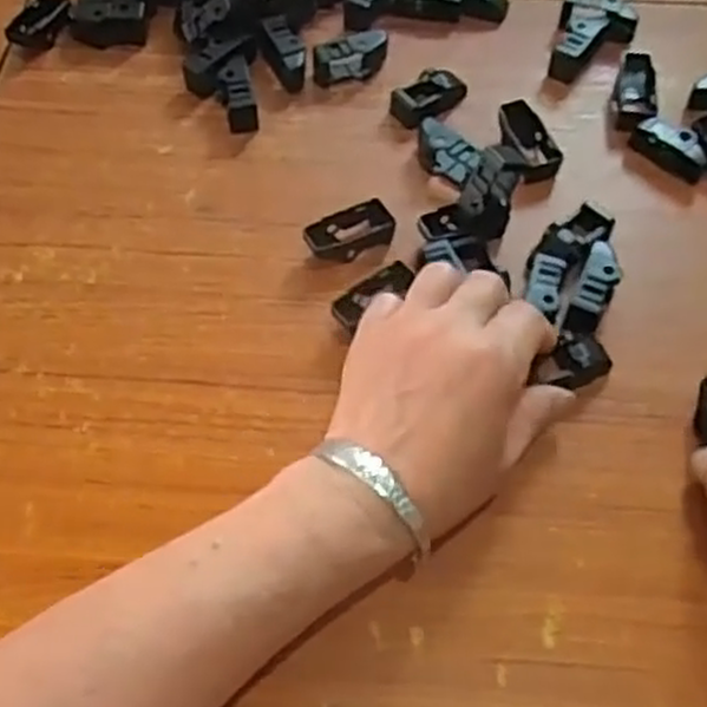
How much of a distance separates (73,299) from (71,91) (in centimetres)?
16.3

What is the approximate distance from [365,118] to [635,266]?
185 mm

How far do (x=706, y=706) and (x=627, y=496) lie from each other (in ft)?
0.306

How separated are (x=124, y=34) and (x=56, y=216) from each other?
0.503 feet

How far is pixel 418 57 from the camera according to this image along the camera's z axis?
0.587 m

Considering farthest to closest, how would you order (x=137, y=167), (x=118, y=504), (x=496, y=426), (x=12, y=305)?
(x=137, y=167) > (x=12, y=305) > (x=118, y=504) > (x=496, y=426)

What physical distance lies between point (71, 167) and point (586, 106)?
31.6 cm

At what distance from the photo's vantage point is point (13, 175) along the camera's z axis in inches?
20.70

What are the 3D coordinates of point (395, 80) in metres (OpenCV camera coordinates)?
(0.027, -0.174, 0.577)

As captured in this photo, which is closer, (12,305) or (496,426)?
(496,426)

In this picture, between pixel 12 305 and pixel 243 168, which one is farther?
pixel 243 168

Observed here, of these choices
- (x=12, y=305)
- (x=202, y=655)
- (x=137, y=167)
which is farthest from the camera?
(x=137, y=167)

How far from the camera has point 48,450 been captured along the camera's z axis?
0.434 m

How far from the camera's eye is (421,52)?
0.589 m

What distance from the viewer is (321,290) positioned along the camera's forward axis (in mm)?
495

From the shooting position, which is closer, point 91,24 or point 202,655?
point 202,655

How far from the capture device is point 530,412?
418 mm

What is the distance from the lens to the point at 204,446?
0.438 m

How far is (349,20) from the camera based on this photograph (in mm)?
597

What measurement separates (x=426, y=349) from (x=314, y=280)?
0.134 metres

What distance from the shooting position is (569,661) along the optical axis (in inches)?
15.17

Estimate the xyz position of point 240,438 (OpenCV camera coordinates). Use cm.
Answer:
(-5.5, 4.2, 44.2)

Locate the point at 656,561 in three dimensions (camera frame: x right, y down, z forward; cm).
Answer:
(13.4, 9.2, 40.7)
